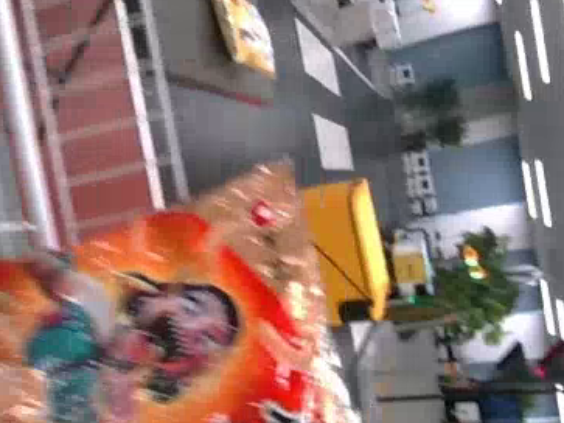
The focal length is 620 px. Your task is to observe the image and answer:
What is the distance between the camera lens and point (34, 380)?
0.806 ft

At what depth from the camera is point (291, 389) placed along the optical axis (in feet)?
1.00

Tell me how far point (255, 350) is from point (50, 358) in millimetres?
99

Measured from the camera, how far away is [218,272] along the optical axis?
0.30 meters

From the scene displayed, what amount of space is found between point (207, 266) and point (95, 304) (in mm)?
57

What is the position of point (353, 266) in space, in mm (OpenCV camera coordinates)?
(355, 287, 3188)

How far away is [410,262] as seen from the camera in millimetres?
6808

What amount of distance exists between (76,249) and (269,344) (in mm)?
105

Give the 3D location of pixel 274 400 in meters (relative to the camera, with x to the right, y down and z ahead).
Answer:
(-0.004, 0.094, 0.301)

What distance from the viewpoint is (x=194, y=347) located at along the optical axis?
286mm

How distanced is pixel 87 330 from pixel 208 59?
3.414ft

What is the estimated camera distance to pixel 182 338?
0.28 m

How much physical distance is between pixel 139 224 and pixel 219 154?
318.1 cm

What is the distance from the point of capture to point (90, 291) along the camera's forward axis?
27.1cm

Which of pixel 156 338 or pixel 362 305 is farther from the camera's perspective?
pixel 362 305

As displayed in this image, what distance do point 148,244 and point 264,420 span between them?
0.10 metres

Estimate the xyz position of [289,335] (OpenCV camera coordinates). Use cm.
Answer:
(0.3, 6.3, 31.0)

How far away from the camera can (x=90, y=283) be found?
27.3cm

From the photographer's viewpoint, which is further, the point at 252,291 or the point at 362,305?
the point at 362,305

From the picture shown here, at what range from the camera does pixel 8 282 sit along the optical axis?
26.5 cm
